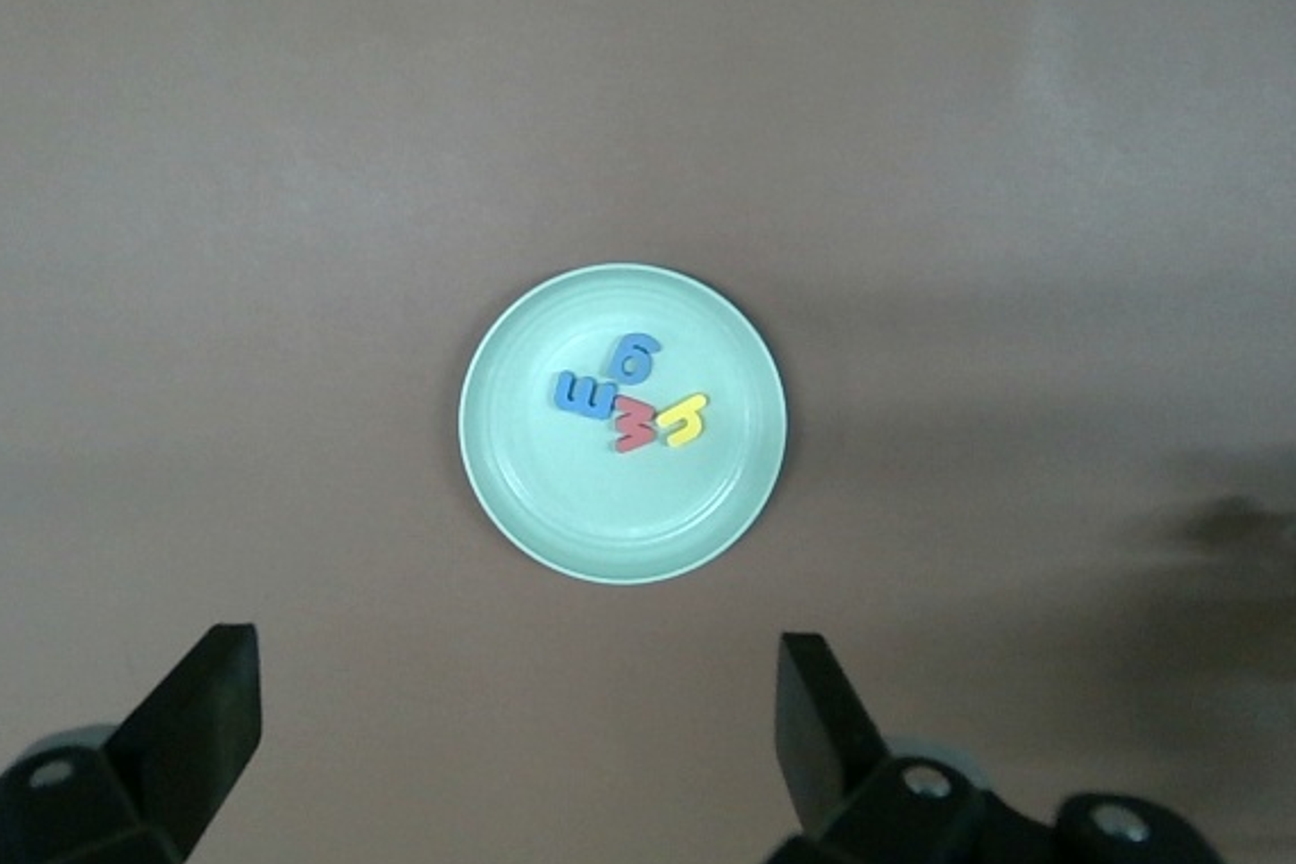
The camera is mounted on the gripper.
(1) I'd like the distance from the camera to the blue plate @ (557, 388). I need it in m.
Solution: Approx. 0.555 meters.
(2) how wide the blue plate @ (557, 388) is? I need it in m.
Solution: Approx. 0.199 meters.
